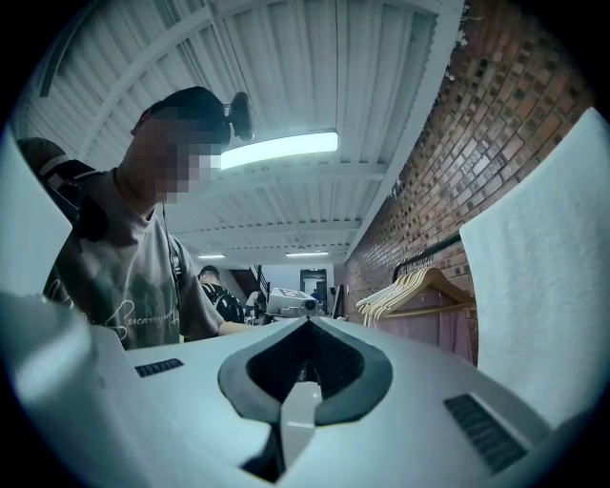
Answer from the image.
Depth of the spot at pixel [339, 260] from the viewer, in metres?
4.410m
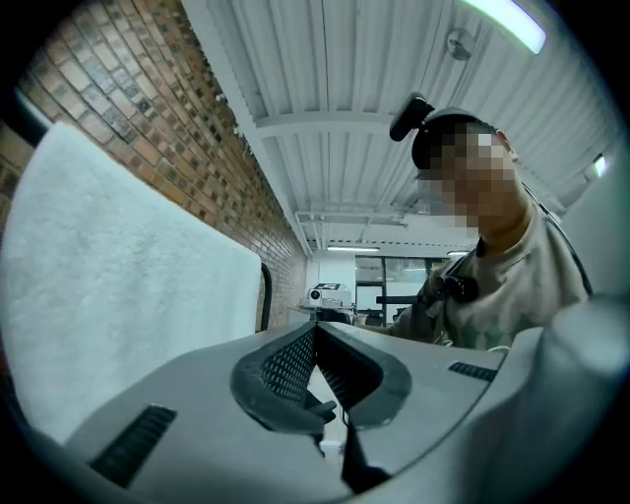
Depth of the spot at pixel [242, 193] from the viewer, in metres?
0.937m
